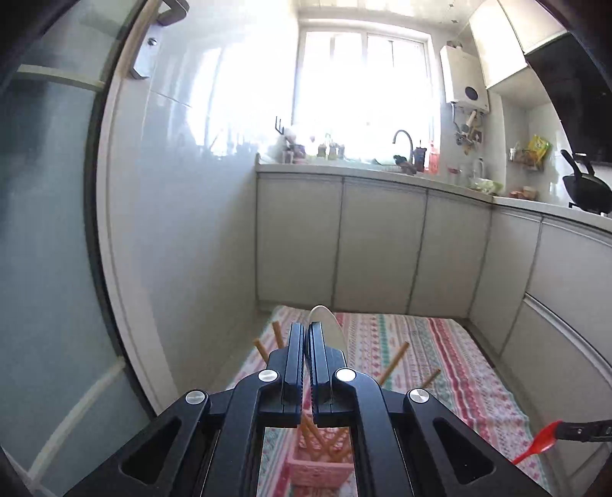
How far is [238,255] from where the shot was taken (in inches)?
37.83

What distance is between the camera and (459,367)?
0.45 m

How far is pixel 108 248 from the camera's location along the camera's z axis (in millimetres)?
211

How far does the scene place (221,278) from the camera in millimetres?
821

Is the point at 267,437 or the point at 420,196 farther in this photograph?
the point at 420,196

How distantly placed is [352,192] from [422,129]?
104.4cm

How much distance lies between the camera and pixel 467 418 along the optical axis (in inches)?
11.82

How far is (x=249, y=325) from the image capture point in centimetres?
114.5

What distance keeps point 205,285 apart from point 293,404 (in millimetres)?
713

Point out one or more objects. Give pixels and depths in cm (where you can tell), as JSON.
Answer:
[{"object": "white spoon", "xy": [329, 325], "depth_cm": 14.0}, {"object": "glass door", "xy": [50, 229]}, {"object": "pink basket", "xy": [318, 466], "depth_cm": 17.8}]

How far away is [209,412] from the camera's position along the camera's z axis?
6.4cm

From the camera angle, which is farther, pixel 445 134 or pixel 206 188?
pixel 445 134

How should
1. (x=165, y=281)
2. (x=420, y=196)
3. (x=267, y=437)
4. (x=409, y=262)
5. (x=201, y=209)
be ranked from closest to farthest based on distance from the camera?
(x=267, y=437)
(x=165, y=281)
(x=201, y=209)
(x=420, y=196)
(x=409, y=262)

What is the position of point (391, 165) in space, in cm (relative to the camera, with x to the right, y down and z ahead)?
(52.3, -64.1, 130.5)

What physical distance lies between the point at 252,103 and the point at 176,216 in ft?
2.18

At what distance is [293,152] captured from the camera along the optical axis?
149.3cm

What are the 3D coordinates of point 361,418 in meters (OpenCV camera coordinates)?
(0.016, 0.045, 0.059)

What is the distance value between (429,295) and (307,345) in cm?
119.4
